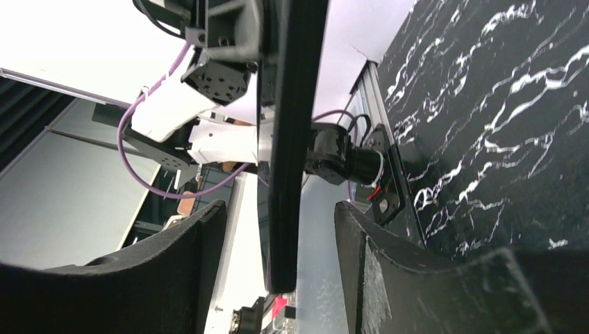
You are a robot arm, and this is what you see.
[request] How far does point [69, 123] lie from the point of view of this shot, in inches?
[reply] 117.4 in, roughly.
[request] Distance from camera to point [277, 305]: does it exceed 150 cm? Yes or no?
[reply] No
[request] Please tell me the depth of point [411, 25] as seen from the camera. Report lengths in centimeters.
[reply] It's roughly 55.5 cm from the lens.
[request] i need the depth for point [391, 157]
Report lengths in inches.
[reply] I'd say 20.0 in.
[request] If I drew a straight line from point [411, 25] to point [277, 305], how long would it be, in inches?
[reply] My estimate is 29.9 in.
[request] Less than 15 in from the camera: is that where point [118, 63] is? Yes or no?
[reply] No
